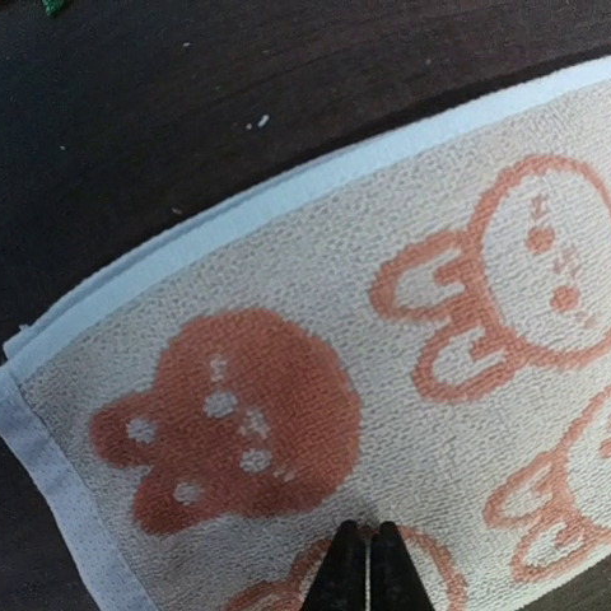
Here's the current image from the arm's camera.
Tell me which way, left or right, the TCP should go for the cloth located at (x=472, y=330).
right

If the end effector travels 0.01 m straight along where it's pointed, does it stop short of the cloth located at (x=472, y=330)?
yes

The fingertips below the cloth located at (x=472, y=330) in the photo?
yes

